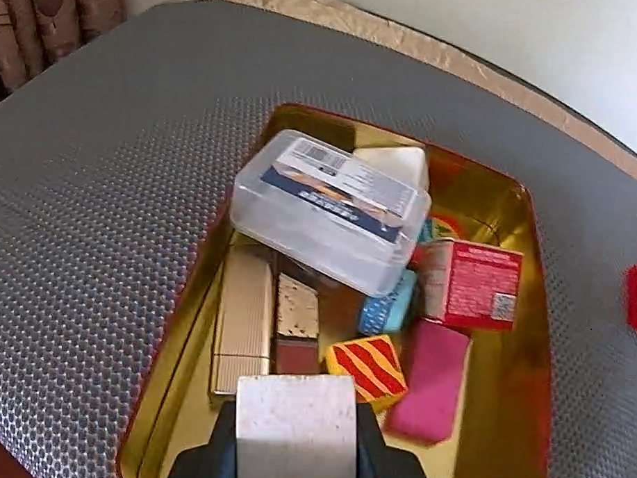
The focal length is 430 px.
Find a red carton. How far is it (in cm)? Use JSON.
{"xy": [474, 285], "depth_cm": 20.5}
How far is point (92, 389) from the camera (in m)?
0.20
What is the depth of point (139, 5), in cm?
63.6
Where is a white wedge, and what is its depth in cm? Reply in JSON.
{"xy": [397, 164], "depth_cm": 25.3}
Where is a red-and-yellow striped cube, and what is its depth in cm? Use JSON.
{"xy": [367, 372], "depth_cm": 19.2}
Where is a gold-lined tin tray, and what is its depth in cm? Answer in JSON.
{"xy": [505, 438], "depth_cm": 19.7}
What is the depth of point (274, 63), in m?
0.37
